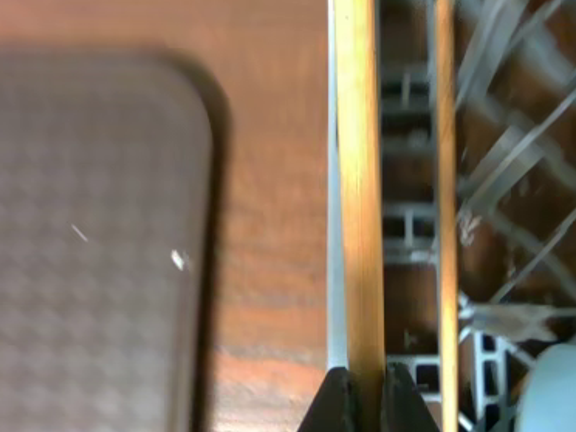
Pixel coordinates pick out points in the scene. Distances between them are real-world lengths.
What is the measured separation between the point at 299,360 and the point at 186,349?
0.052 metres

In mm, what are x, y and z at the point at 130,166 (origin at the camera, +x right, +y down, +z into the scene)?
(-76, -24, 261)

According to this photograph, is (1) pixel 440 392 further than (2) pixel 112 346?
No

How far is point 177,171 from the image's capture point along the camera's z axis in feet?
0.839

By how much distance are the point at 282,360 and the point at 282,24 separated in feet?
0.553

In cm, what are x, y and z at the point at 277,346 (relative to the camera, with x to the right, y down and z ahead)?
(-0.4, 6.1, 23.7)

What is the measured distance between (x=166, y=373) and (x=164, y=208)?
3.08 inches

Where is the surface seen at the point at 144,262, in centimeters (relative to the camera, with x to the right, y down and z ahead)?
(-6.7, 2.2, 25.2)

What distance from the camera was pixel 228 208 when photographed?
9.92 inches

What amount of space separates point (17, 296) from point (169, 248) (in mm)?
78

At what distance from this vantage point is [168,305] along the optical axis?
246 mm

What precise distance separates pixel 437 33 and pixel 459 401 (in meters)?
0.169

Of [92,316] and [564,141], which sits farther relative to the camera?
[92,316]

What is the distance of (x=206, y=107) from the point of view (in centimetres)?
26.2

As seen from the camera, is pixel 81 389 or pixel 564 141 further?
pixel 81 389

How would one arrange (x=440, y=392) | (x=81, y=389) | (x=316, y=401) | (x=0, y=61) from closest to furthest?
(x=316, y=401) → (x=440, y=392) → (x=81, y=389) → (x=0, y=61)

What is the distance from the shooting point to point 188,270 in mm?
245

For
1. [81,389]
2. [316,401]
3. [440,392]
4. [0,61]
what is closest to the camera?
[316,401]

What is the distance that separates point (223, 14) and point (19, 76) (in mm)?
110

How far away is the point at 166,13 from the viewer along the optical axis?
0.275 metres

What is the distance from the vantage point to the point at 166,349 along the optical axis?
24.3 centimetres

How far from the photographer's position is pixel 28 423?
0.249 meters

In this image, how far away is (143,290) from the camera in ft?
0.819
